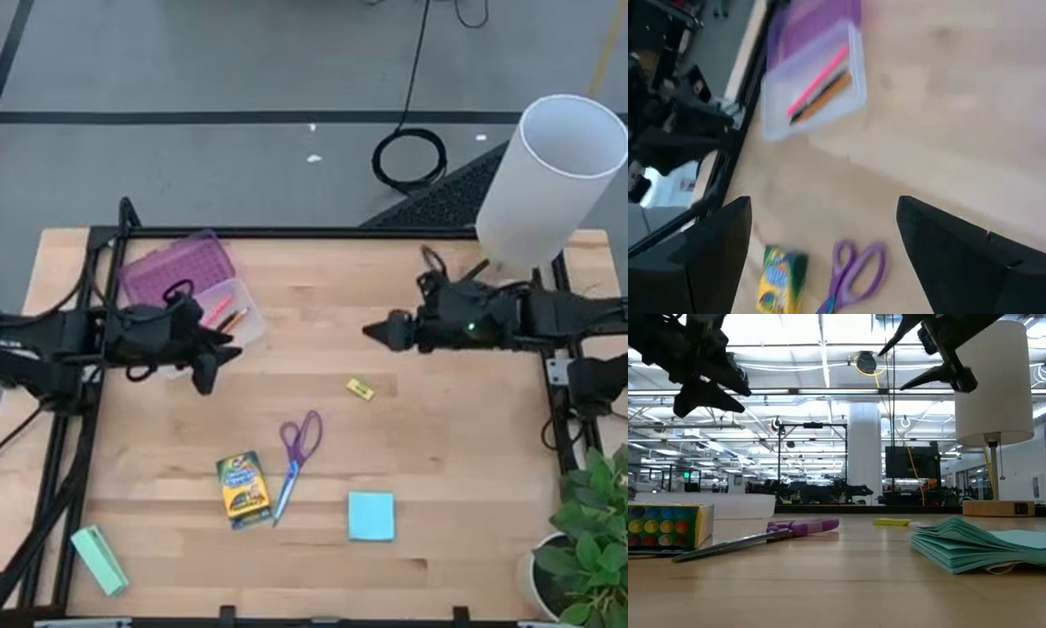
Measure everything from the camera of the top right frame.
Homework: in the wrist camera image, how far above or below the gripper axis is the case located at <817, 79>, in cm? About 1.3cm up.
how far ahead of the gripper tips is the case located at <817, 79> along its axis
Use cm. Looks like 39.6cm.
